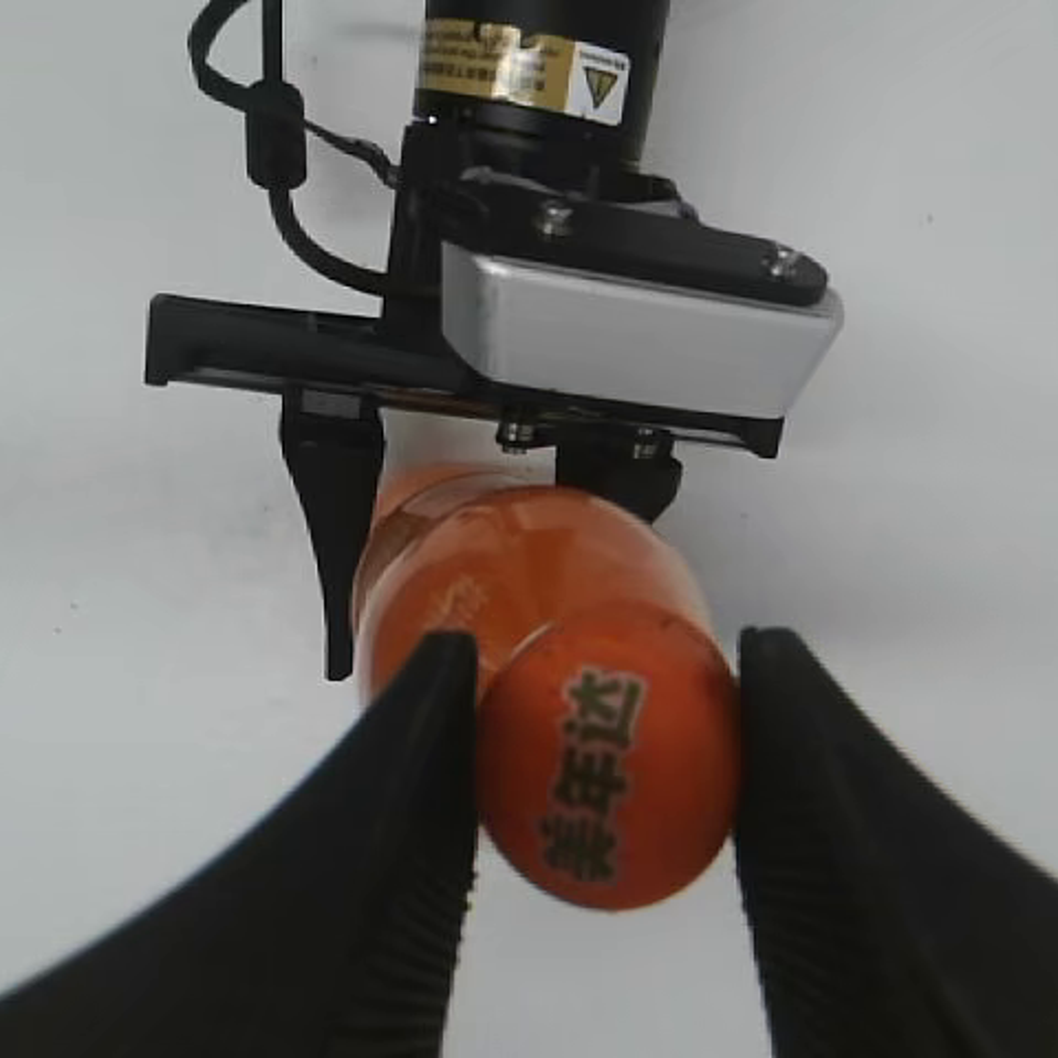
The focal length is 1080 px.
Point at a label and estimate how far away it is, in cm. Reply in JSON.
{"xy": [481, 60], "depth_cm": 28.4}
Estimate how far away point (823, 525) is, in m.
0.437
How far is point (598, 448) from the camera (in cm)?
33.3
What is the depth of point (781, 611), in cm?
43.5
